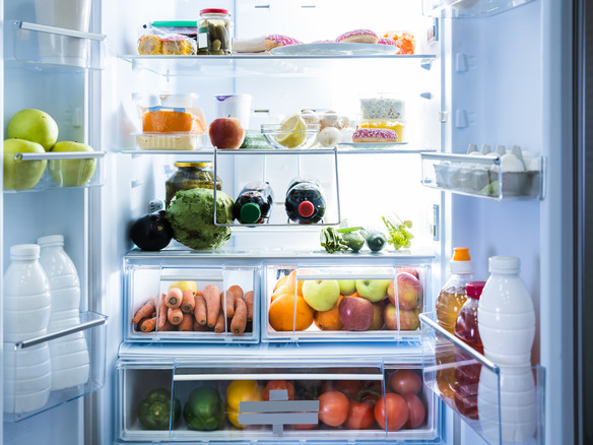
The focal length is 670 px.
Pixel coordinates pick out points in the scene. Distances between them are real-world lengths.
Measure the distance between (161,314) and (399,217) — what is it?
0.82 m

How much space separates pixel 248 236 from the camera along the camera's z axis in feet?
7.65

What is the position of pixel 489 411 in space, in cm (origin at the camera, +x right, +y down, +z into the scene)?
(37, 36, 128)

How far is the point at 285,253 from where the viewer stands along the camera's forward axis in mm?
2015

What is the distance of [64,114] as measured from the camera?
1620 mm

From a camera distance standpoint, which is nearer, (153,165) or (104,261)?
(104,261)

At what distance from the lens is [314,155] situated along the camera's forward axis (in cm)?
220

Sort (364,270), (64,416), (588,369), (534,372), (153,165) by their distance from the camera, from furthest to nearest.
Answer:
(153,165) > (364,270) > (64,416) > (534,372) > (588,369)

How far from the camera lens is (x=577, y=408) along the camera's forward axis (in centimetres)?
116

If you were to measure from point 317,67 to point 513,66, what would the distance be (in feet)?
2.63

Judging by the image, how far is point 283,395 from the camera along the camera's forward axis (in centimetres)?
188

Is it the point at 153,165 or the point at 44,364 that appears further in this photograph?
the point at 153,165

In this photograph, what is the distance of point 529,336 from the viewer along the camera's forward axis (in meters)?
1.28

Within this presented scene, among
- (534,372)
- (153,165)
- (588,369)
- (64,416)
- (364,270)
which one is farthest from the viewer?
(153,165)

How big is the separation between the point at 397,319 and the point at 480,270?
36 cm

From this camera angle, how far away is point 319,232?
2307 mm

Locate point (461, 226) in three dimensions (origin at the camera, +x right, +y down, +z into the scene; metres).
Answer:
(0.44, 0.01, 1.79)

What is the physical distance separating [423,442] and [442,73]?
3.41 ft

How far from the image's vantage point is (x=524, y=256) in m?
1.41

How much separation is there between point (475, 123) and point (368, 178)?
697 millimetres

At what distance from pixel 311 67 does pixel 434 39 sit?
0.40m

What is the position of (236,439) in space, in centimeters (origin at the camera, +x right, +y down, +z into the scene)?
(-17, 61, 189)
